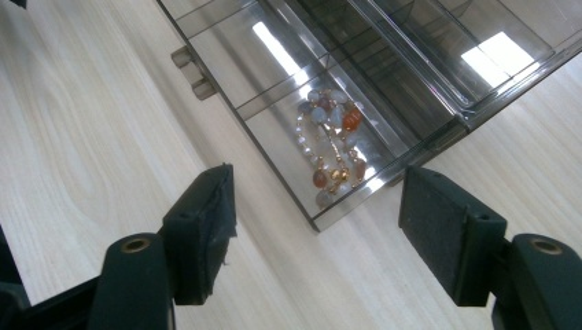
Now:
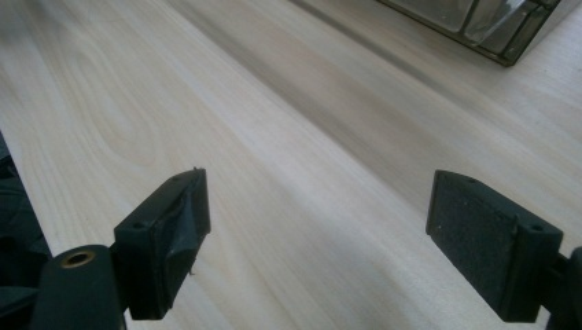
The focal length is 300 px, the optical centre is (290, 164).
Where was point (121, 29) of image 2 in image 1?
[88, 72]
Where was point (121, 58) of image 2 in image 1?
[86, 107]
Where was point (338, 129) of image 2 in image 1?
[250, 217]
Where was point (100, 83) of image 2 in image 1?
[67, 132]
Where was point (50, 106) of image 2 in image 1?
[21, 148]
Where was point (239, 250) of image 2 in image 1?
hidden
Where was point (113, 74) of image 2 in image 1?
[78, 125]
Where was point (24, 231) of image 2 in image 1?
out of view
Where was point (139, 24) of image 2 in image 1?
[105, 69]
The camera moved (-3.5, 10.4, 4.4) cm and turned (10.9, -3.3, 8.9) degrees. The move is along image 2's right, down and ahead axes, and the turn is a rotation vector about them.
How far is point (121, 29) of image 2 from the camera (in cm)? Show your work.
Match in image 1: (88, 72)
Lens distortion: small
Corrected for the turn = (88, 72) rotated by (-10.9, 3.3, -8.9) degrees = (111, 162)
Parallax in y = 162 − 29 = 133 px
Pixels from centre = 162 − 164 = -2 px
Depth = (focal length × move down − pixels from centre × move ahead) / parallax = (300 × 10.4 − (-2) × 4.4) / 133 = (3120 − (-8.8)) / 133 = 3128.8 / 133 = 23.5 cm
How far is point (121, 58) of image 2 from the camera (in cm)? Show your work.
Match in image 1: (86, 107)
Lens distortion: small
Corrected for the turn = (86, 107) rotated by (-10.9, 3.3, -8.9) degrees = (110, 195)
Parallax in y = 195 − 58 = 137 px
Pixels from centre = 195 − 164 = 31 px
Depth = (focal length × move down − pixels from centre × move ahead) / parallax = (300 × 10.4 − 31 × 4.4) / 137 = (3120 − 136.4) / 137 = 2983.6 / 137 = 21.8 cm
